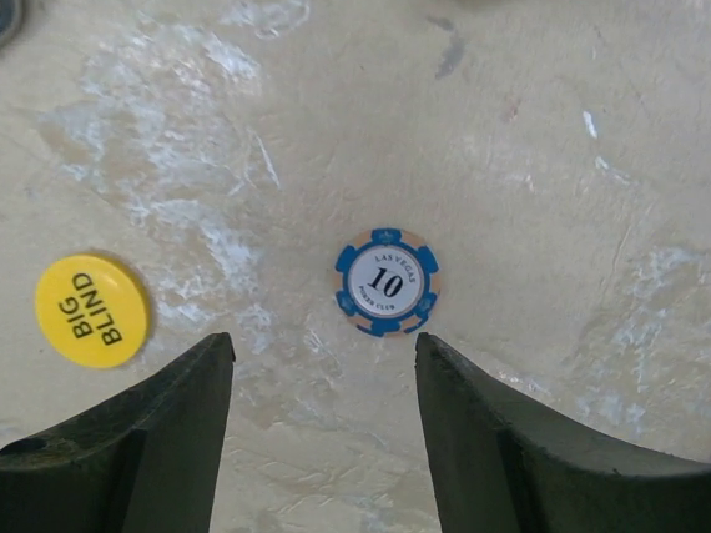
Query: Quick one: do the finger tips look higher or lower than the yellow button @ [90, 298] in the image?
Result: lower
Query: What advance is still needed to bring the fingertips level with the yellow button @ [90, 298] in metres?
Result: 0.066
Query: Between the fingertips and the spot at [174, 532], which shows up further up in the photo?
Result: the fingertips
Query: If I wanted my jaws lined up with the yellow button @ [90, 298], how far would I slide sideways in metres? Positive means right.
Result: -0.096
